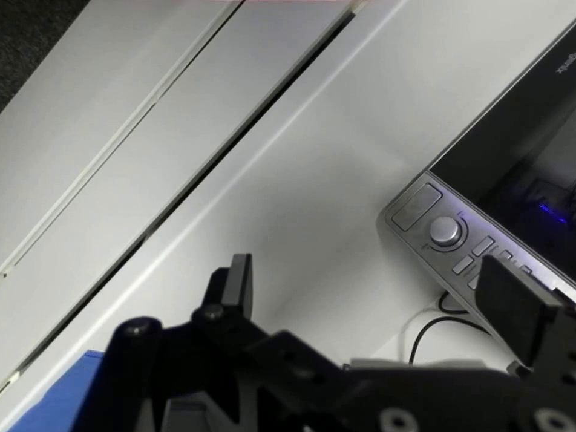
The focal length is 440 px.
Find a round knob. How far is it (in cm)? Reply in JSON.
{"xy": [445, 227], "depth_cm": 46.6}
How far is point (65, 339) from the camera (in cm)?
46.1
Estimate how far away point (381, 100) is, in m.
0.428
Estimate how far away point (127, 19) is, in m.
0.771
